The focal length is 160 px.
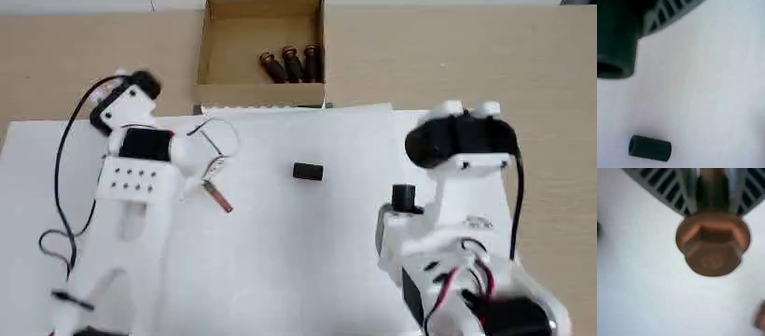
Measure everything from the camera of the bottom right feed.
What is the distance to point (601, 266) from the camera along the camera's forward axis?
190 mm

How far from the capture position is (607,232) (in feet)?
0.59

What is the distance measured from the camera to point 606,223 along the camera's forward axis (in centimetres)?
17.7

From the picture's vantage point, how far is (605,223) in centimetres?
17.7
